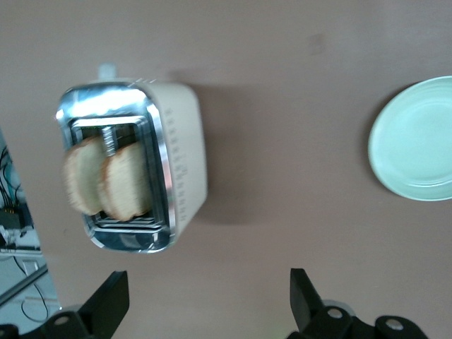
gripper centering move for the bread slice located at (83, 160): left by 17.9 centimeters, up by 6.1 centimeters
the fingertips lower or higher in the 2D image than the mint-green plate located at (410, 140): lower
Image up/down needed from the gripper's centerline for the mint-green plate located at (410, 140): up
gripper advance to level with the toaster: 19.0 centimeters
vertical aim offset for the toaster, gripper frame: up by 11.8 centimeters
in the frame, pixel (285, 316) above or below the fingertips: below
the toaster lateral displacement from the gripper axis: left by 8.3 centimeters
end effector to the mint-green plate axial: 29.4 centimeters
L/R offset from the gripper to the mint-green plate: right by 31.1 centimeters
